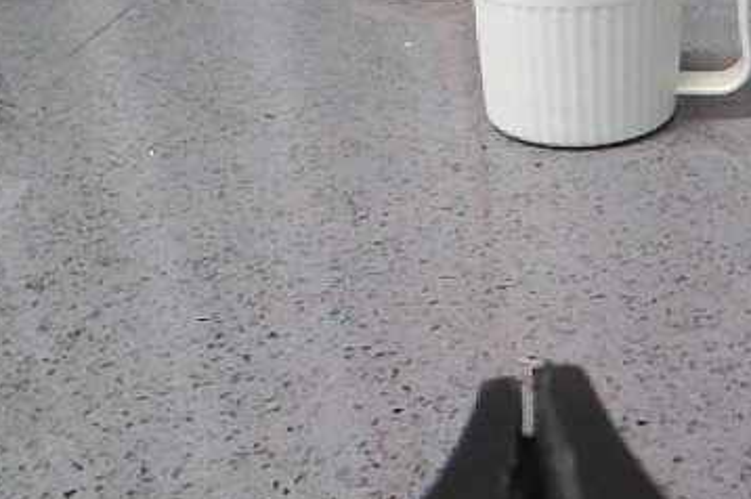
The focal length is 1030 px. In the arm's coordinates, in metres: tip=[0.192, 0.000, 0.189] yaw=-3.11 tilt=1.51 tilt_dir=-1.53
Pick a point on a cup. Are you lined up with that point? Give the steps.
Cup: pixel (575, 3)
Where the gripper would land if lowered straight down: below the image
Offset right in the image ≈ 0.014 m
Offset up in the image ≈ 0.260 m
Image right, in the arm's axes = (cos(yaw), sin(yaw)) = (cos(-3.11), sin(-3.11)) = (-1.000, -0.032)
Image up, in the arm's axes = (-sin(yaw), cos(yaw)) = (0.032, -1.000)
Move = offset right × image right + offset up × image up = 0.014 × (-1.000, -0.032) + 0.260 × (0.032, -1.000) = (-0.006, -0.260) m
Target = tip + move = (0.192, 0.000) + (-0.006, -0.260) = (0.186, -0.260) m
Length of the move = √((-0.006)² + (-0.260)²) = 0.260 m
Lined up (within 0.02 m)? 0.260 ≥ 0.02, so no
